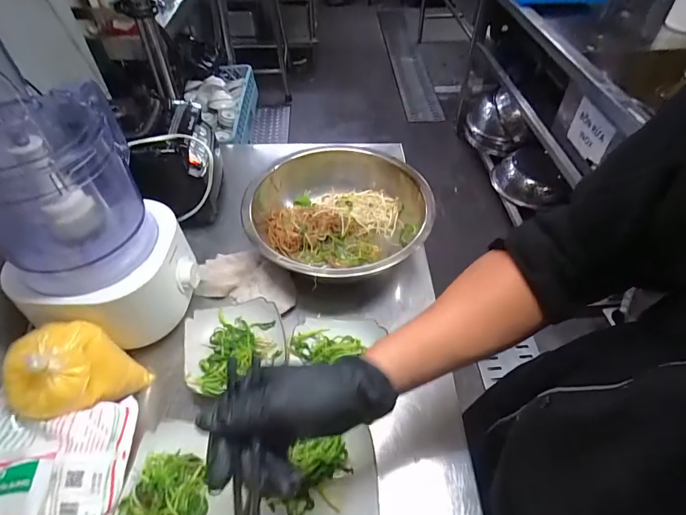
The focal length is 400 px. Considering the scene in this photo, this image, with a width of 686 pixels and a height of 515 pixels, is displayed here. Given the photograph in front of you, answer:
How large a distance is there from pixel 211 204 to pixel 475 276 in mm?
534

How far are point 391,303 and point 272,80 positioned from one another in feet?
7.732

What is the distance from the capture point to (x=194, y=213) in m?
0.708

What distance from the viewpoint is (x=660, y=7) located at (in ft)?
5.904

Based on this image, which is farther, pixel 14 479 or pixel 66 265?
pixel 66 265

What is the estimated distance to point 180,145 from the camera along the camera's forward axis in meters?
0.639

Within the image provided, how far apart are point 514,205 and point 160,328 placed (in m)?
1.811

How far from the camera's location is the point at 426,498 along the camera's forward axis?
0.458m

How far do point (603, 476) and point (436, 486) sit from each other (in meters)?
0.241

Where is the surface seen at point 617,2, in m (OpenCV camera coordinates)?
(1.431, -1.326, 2.058)

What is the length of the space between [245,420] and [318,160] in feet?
1.830

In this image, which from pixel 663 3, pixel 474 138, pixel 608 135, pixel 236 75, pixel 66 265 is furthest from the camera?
pixel 474 138

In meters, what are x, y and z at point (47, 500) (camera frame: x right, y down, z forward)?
(-0.309, 0.254, 0.412)

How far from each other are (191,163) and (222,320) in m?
0.284

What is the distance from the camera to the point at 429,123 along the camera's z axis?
8.388 feet

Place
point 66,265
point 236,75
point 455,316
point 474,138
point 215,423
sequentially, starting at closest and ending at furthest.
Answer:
1. point 215,423
2. point 455,316
3. point 66,265
4. point 236,75
5. point 474,138

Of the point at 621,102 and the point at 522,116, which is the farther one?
the point at 522,116

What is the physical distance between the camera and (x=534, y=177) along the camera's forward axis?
6.375ft

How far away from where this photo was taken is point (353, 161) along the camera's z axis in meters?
0.750

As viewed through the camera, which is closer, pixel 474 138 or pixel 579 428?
pixel 579 428

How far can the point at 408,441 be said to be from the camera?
52.2 centimetres

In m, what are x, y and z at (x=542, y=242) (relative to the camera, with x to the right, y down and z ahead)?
(0.177, -0.014, 0.351)

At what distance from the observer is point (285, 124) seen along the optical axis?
2.370 meters
